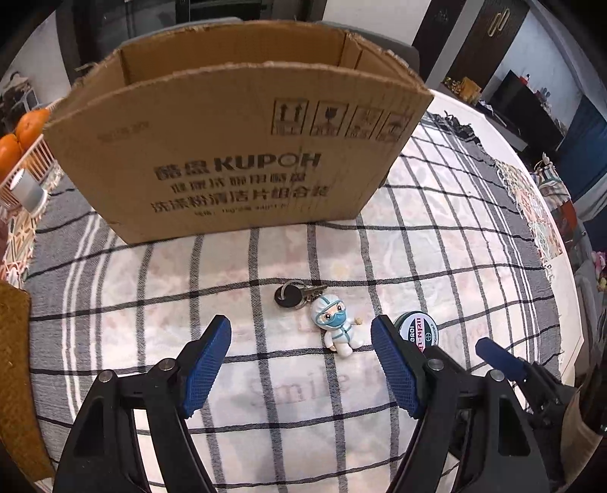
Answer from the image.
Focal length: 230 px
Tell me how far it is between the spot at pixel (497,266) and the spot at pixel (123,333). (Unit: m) Around 0.455 m.
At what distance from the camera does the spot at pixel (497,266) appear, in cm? Around 24.9 cm.
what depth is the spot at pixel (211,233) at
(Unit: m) Around 0.203 m.
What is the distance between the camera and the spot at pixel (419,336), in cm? Around 17.5 cm.
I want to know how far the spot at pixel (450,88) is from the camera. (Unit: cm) Around 161.1 cm.
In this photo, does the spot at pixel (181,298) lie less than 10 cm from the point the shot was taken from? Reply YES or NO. NO.
